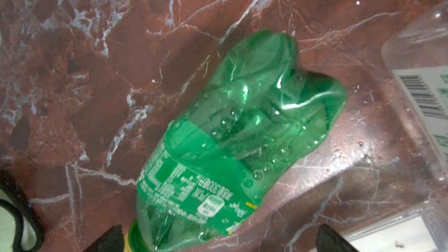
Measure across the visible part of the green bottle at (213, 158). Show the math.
True span ~ 6.6 cm
Edge pixels: (173, 120), (261, 203)
Span in the image = sqrt((261 - 173)**2 + (203 - 120)**2) = 121 px
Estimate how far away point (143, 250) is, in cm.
12.6
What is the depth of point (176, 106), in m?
0.136
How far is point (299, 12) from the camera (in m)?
0.119
